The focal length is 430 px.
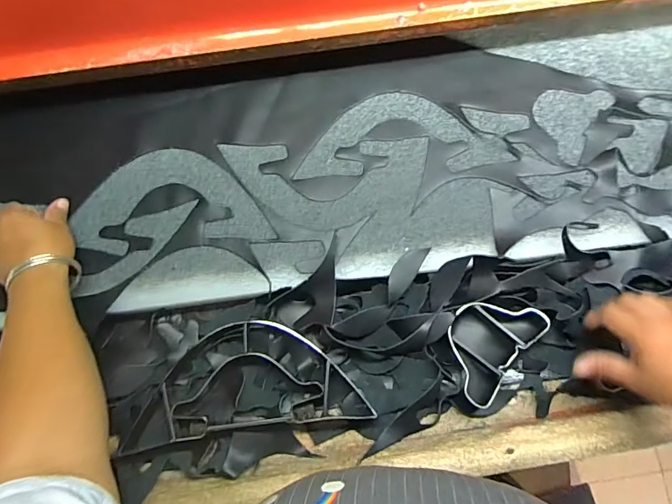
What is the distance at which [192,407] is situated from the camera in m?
0.494

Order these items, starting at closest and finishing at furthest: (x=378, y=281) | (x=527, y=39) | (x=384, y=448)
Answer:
(x=384, y=448) < (x=378, y=281) < (x=527, y=39)

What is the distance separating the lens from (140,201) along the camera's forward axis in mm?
541

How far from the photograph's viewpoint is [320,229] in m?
0.526

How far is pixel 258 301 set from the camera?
52.2cm

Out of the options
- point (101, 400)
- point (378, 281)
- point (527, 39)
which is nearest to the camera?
point (101, 400)

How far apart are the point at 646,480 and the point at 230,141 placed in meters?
1.653

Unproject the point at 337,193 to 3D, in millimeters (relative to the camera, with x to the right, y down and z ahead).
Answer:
(3, -74, 537)

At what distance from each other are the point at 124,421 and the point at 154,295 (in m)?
0.141

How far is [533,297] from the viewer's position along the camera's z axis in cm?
50.1

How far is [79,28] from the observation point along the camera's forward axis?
0.484 meters

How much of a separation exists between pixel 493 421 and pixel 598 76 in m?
0.473

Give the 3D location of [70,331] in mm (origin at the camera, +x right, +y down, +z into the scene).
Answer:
(-254, 77, 424)

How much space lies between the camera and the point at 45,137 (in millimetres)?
602

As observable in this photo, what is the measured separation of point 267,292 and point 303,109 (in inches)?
9.65

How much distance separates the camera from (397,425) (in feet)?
1.572

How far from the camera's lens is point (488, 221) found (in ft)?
1.696

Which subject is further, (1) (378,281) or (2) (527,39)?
(2) (527,39)

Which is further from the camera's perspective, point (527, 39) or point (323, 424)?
point (527, 39)

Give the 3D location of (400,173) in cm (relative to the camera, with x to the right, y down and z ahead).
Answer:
(8.3, -10.0, 53.9)

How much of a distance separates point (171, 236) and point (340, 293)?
218 millimetres

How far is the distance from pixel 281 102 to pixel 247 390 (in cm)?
36.4

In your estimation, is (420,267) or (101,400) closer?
(101,400)
